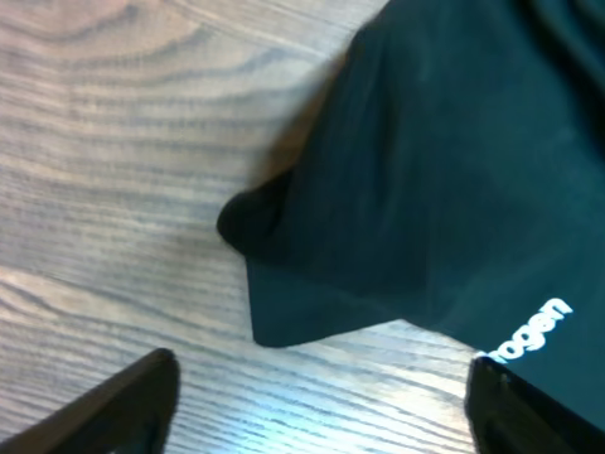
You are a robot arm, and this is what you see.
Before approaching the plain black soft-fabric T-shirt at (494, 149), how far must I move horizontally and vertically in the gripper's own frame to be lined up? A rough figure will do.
It's 7cm right and 3cm up.
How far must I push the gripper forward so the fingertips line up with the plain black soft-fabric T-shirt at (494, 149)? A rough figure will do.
I'd say 10cm.
